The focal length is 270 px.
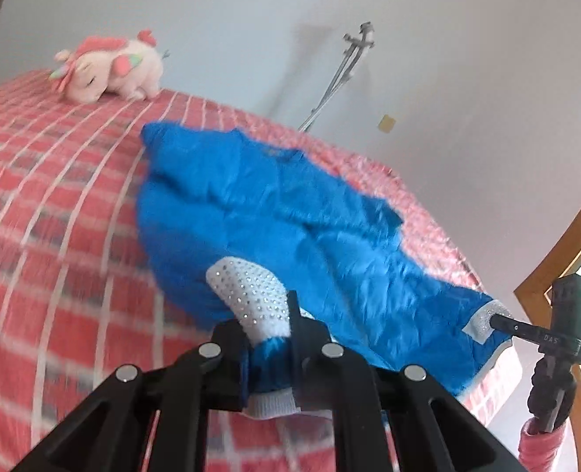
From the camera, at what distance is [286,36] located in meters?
0.976

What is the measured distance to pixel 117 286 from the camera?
0.654 ft

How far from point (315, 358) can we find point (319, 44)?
1338 mm

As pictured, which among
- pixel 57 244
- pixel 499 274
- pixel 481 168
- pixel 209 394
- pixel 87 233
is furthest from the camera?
pixel 481 168

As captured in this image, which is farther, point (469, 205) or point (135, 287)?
point (469, 205)

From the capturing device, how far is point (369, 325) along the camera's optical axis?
11.55 inches

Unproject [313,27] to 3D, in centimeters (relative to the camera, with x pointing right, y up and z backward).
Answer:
(12.7, 95.3, -96.3)

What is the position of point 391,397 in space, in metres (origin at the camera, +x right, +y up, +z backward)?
(0.032, -0.049, -0.068)

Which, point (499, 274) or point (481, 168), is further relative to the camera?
point (481, 168)

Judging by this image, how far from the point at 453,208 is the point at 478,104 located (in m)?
0.784

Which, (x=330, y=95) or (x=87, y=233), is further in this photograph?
(x=330, y=95)

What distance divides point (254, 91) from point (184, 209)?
3.511 feet

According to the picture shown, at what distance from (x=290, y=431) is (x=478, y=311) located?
0.277 meters

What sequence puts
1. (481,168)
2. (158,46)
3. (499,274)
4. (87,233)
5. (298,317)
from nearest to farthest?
(298,317) → (87,233) → (158,46) → (499,274) → (481,168)

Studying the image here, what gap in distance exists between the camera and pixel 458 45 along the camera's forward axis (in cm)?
107.1

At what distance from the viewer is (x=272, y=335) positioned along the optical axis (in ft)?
0.292

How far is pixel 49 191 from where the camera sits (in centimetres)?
21.9

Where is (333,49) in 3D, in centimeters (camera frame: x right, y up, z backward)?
(22.4, 88.6, -105.4)

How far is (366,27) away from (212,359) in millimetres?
1221

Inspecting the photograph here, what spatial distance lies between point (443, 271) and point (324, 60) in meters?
1.065

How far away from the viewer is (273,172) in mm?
424

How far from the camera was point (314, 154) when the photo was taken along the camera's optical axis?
2.515ft

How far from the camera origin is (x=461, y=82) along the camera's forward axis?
1.245 metres
